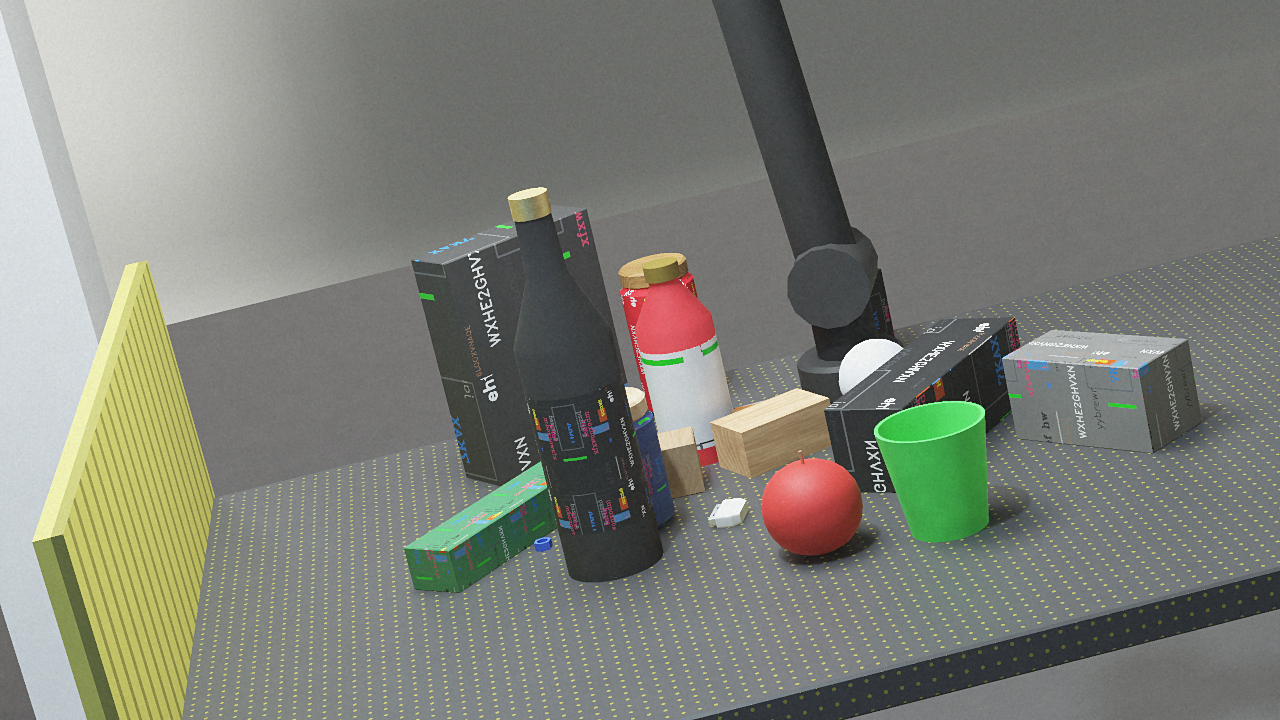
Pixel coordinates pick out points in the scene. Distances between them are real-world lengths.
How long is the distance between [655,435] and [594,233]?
4531 millimetres

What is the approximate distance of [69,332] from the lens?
3129 mm

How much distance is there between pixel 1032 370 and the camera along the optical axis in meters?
2.076

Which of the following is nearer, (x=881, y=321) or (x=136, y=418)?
(x=136, y=418)

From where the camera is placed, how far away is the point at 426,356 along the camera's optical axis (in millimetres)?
5848

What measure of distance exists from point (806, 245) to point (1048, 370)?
294 mm

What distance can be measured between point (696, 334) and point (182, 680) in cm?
51.5

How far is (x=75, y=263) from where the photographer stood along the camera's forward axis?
3.115 metres

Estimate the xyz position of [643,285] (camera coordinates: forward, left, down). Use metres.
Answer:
(2.333, -0.003, -0.066)

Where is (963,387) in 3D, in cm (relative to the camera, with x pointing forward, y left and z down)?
(211.1, -25.9, 2.2)

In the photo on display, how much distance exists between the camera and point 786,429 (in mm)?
2176

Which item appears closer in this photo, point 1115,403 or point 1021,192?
point 1115,403

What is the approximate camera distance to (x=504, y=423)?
89.96 inches

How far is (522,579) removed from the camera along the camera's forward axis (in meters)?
2.061

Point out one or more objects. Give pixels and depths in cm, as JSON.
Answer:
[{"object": "block", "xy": [772, 433], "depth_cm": 217.0}, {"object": "bottle", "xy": [579, 411], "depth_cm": 197.6}]

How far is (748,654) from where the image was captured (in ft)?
5.982

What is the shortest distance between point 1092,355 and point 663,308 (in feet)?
1.196
